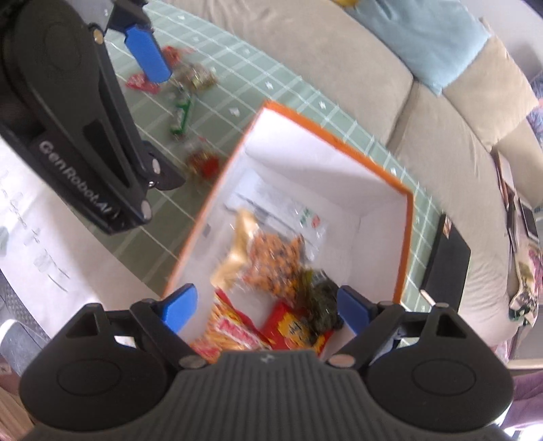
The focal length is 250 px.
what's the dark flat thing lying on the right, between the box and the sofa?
a black flat rectangular object, maybe a phone or tablet

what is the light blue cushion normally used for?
it's for leaning on or resting against when you sit on a sofa.

Estimate the distance between the camera and the box located at x=404, y=245.
I'd say 263 mm.

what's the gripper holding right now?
nothing that i can see

